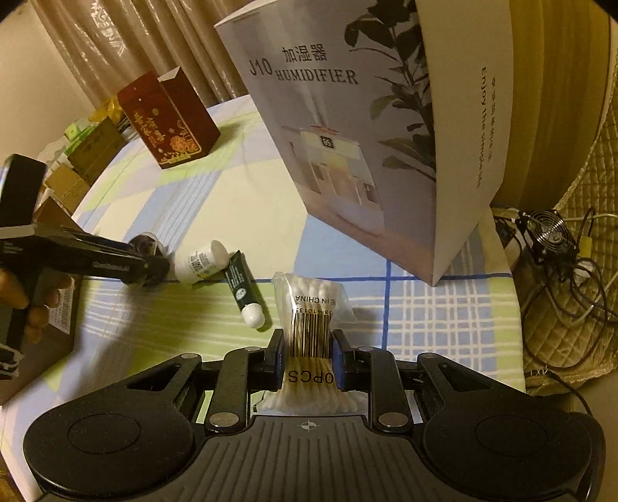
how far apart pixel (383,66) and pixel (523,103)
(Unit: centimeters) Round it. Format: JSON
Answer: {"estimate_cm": 61}
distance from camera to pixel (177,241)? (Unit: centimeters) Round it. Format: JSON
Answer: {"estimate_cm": 31}
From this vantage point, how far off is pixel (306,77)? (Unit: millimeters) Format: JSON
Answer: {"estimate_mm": 117}
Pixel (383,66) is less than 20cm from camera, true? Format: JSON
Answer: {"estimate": true}
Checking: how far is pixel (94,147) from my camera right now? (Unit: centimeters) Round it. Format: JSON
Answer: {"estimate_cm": 101}
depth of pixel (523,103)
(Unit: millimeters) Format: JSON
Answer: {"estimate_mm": 408}
